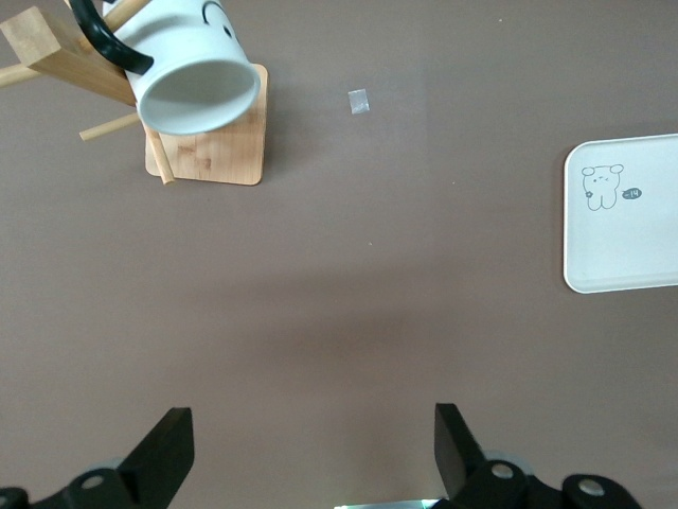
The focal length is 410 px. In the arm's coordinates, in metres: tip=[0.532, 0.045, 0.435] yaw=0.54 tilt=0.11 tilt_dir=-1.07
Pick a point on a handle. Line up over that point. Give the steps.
Handle: pixel (100, 36)
Going straight down, the gripper lands at: (336, 241)
Gap right in the picture ≈ -0.128 m
Gap up in the picture ≈ 0.176 m
Picture right, in the arm's axes = (cos(yaw), sin(yaw)) = (cos(0.54), sin(0.54)) = (0.858, 0.514)
Picture up, in the arm's axes = (-sin(yaw), cos(yaw)) = (-0.514, 0.858)
Move = gap right × picture right + gap up × picture up = -0.128 × (0.858, 0.514) + 0.176 × (-0.514, 0.858) = (-0.200, 0.085) m
New position = tip + move = (0.532, 0.045) + (-0.200, 0.085) = (0.332, 0.130) m
Length of the move = √((-0.200)² + 0.085²) = 0.217 m
Lined up to begin with (within 0.02 m)? 0.217 ≥ 0.02, so no
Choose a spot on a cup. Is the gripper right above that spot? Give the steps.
Cup: pixel (184, 41)
Going straight down, the gripper lands at: (336, 241)
Gap right in the picture ≈ -0.088 m
Gap up in the picture ≈ 0.180 m
Picture right, in the arm's axes = (cos(yaw), sin(yaw)) = (cos(0.54), sin(0.54)) = (0.858, 0.514)
Picture up, in the arm's axes = (-sin(yaw), cos(yaw)) = (-0.514, 0.858)
Move = gap right × picture right + gap up × picture up = -0.088 × (0.858, 0.514) + 0.180 × (-0.514, 0.858) = (-0.168, 0.109) m
New position = tip + move = (0.532, 0.045) + (-0.168, 0.109) = (0.364, 0.154) m
Length of the move = √((-0.168)² + 0.109²) = 0.200 m
Lined up (within 0.02 m)? 0.200 ≥ 0.02, so no
